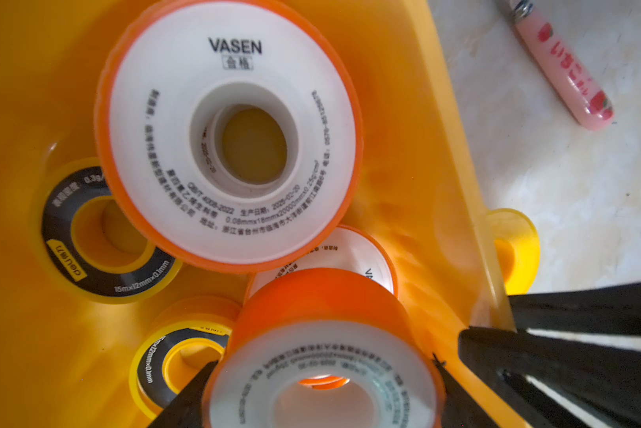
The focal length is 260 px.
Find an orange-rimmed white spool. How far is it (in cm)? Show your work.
Location: (204, 60)
Edges: (96, 136), (362, 136)
Size in the image = 362 − 96 = 266 px
Physical size ≈ 7.0 cm
Depth = focal length × physical size / size in the image = 260 × 7.0 / 266 = 6.8 cm
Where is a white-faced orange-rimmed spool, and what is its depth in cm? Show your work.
Location: (322, 321)
Edges: (214, 370), (435, 370)
Size in the image = 435 − 214 = 221 px
Physical size ≈ 5.8 cm
Depth = focal length × physical size / size in the image = 260 × 5.8 / 221 = 6.8 cm
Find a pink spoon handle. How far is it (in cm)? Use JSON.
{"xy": [580, 91], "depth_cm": 14.3}
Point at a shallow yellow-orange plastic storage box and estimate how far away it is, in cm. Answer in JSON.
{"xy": [38, 410], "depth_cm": 8.5}
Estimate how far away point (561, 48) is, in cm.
13.6
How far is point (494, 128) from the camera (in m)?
0.141
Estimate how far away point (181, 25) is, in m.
0.065
